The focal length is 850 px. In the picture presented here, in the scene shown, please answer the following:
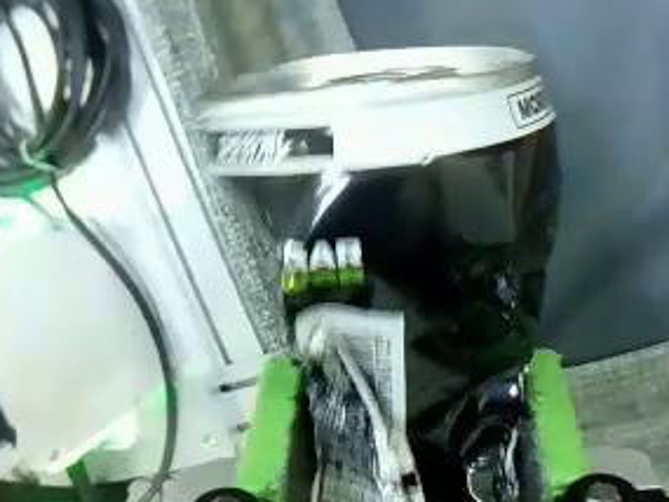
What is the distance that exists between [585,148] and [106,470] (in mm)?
437

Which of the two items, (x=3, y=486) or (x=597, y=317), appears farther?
(x=3, y=486)

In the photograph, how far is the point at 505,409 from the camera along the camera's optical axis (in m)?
0.125

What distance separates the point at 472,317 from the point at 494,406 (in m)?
0.015

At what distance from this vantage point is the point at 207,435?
0.559 m

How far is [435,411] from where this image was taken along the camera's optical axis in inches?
4.92

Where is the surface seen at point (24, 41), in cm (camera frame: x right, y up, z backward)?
(-20.1, 13.2, -51.5)

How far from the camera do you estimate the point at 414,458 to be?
12.4 cm

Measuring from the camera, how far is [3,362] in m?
0.442

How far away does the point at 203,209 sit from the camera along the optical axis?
519 mm

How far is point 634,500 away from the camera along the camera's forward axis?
0.100m

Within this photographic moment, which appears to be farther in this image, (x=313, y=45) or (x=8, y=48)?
(x=8, y=48)

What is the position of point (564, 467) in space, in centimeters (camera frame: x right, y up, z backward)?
(3.0, -2.9, -10.8)

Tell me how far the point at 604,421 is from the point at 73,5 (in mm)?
389

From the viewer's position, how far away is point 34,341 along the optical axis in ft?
1.529

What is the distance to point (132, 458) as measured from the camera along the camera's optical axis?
0.577 m

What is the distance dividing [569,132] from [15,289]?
1.098 feet

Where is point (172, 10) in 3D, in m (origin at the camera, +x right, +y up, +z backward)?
(-0.050, 0.072, -0.248)

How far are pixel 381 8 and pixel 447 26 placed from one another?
0.025m
